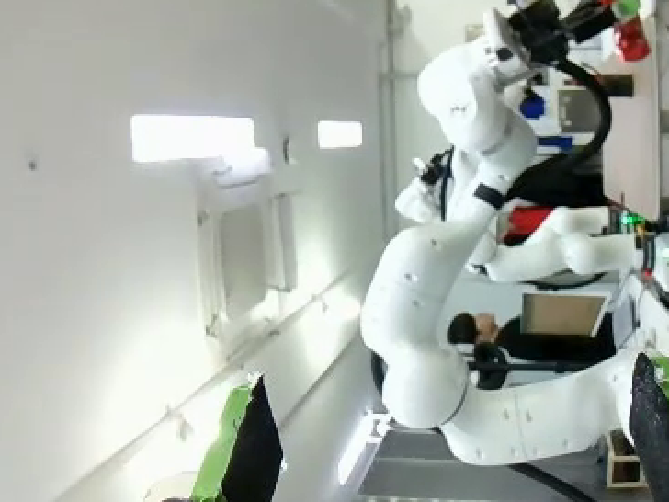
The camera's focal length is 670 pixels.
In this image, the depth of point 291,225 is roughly 391.6 centimetres.
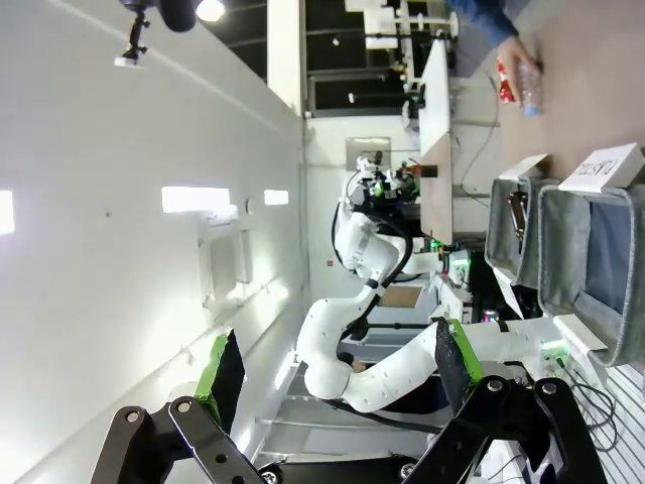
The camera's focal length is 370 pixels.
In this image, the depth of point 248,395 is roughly 353.1 centimetres.
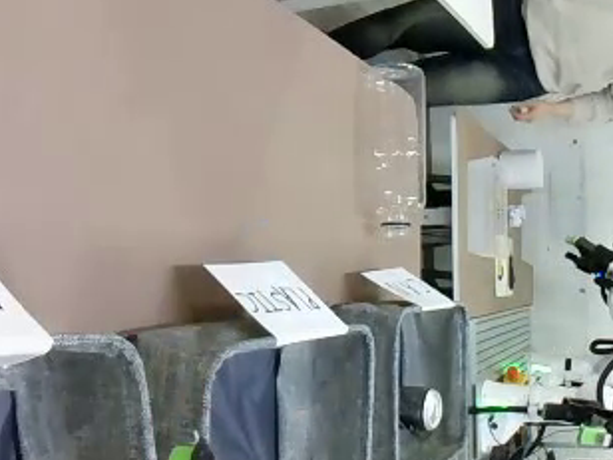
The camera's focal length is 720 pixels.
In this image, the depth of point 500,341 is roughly 233.8 centimetres.
